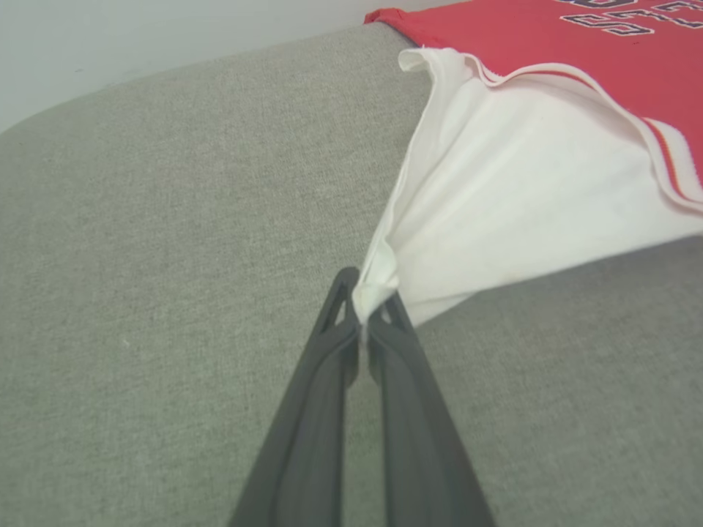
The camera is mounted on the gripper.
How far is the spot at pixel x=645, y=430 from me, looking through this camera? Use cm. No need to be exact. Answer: Roughly 13 centimeters from the viewpoint.
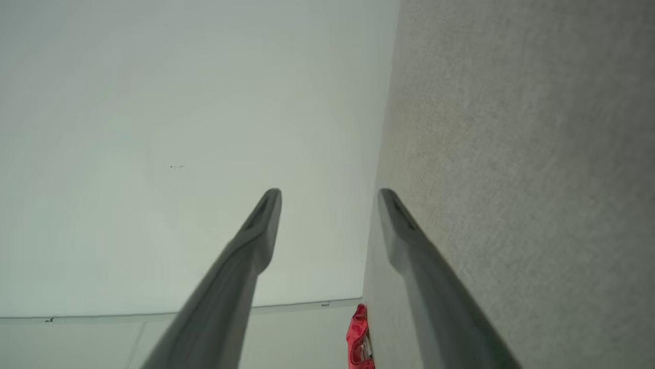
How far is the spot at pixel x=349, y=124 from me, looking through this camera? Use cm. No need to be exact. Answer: Roughly 64 centimeters from the viewpoint.
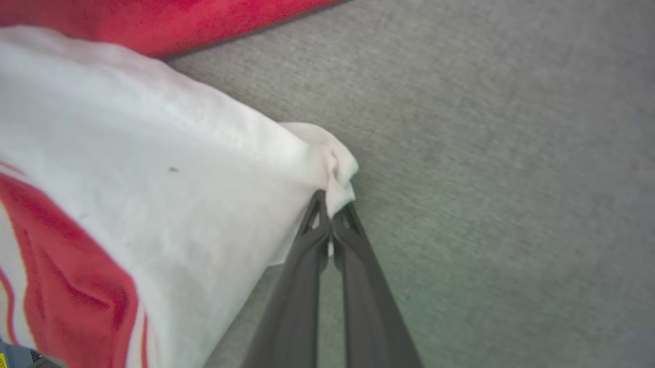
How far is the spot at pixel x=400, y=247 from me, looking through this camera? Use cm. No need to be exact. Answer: Roughly 10 centimeters from the viewpoint.
